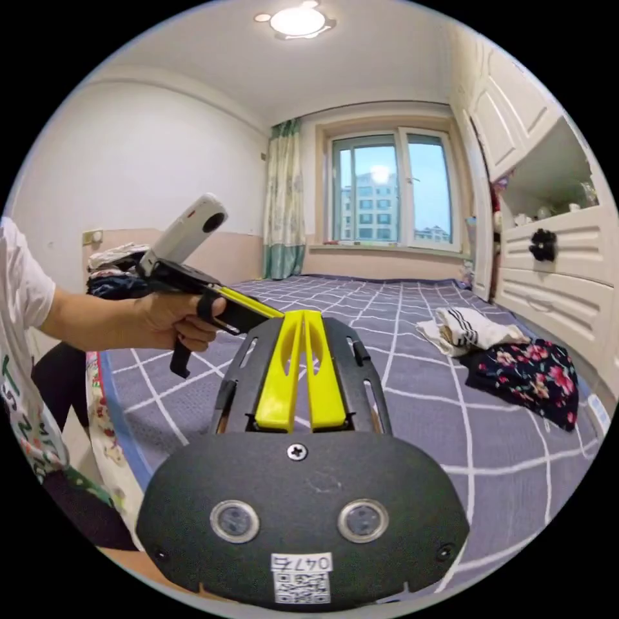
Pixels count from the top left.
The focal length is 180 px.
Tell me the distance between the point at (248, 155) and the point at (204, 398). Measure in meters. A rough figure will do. 2.6
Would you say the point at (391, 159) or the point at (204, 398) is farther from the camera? point at (391, 159)
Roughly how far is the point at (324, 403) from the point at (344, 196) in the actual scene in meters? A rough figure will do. 2.5
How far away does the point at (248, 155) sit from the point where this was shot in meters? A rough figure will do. 1.7
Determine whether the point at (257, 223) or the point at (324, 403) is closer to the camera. point at (324, 403)
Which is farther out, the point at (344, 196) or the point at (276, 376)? point at (344, 196)
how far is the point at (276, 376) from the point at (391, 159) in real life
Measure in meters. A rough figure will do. 2.6
